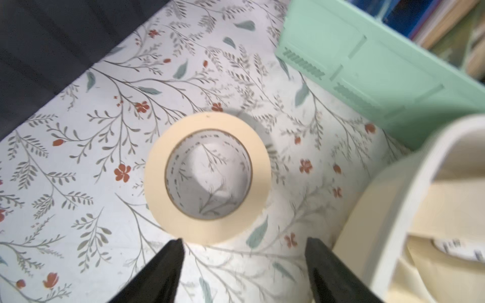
Input: What planar move lines the claw up with the mint-green file organiser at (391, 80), no forward motion? I need it in cm. Answer in a sentence.
Output: Centering the claw on the mint-green file organiser means moving it 15 cm right and 7 cm up.
Input: Which way should I jog the tool to line it up with the on-edge art tape roll at (208, 181), left or right? Answer in a sentence.
Output: Measured against the claw, the on-edge art tape roll at (208, 181) lies left.
Input: how much further forward from fingertips to the on-edge art tape roll at (208, 181)
I need it in cm. Answer in a sentence.
Output: Only counting the approach direction, the on-edge art tape roll at (208, 181) is forward of the fingertip plane by 9 cm.
